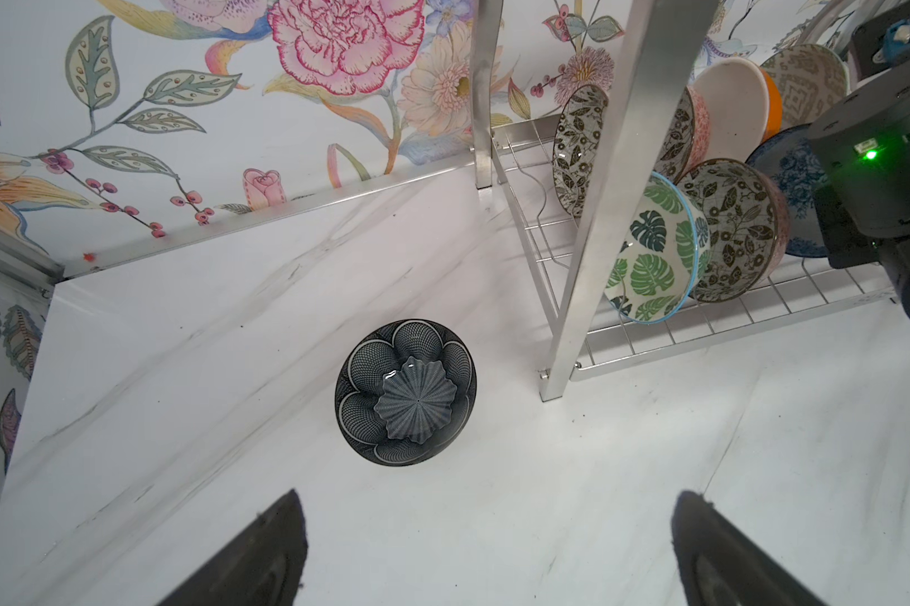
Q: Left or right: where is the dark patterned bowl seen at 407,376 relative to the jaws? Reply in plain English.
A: Left, I think.
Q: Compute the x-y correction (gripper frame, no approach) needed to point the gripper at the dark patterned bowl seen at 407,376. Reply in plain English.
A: Move the gripper 7.6 centimeters to the left and 12.6 centimeters down.
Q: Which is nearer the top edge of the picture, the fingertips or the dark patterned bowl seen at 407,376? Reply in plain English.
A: The dark patterned bowl seen at 407,376 is nearer the top of the picture than the fingertips.
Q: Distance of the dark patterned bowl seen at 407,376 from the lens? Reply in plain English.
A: 34.7 centimeters from the camera.
